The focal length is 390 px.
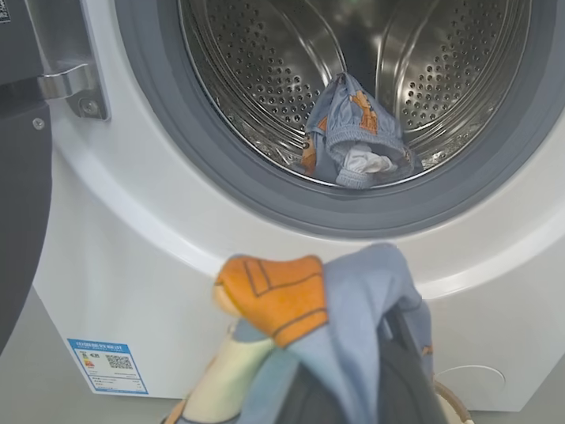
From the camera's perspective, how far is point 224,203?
0.355 m

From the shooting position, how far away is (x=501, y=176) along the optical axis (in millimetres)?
297

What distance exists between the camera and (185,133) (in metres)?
0.322

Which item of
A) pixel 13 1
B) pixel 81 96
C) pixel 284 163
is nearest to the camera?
pixel 13 1

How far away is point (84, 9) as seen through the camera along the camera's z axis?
27.9 centimetres

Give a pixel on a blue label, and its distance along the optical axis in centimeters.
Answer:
(107, 365), 47.9 centimeters

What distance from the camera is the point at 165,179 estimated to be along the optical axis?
13.64 inches

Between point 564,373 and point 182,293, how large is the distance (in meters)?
0.579

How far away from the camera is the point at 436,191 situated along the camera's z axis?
1.065ft

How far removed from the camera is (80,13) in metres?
0.280

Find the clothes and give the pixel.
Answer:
(307, 316)

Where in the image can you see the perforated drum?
(254,64)

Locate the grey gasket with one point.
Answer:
(187, 145)

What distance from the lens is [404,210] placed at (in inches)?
13.09

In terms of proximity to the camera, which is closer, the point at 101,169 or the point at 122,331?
the point at 101,169

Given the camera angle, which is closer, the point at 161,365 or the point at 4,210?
the point at 4,210

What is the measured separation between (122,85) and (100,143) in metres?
0.053

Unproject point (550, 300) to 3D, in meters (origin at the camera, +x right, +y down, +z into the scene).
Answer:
(0.271, 0.092, 0.343)

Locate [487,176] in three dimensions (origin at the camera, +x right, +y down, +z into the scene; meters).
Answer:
(0.171, -0.031, 0.299)

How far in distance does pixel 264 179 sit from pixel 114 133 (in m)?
0.118

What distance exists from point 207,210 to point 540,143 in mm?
289
